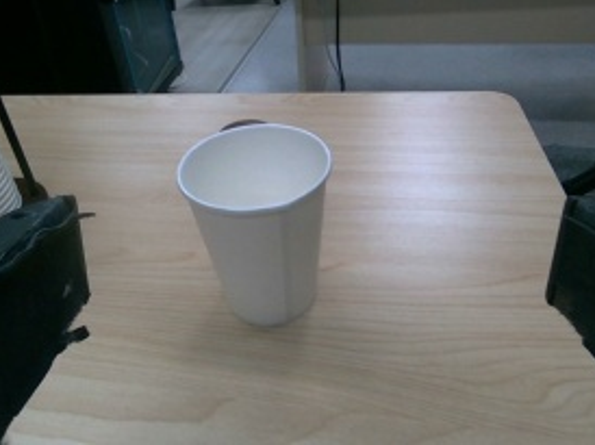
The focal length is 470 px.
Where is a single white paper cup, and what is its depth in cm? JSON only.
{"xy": [257, 222], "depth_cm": 20.6}
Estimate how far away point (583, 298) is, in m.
0.079
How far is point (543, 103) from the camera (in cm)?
180.9
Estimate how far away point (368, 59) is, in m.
2.298
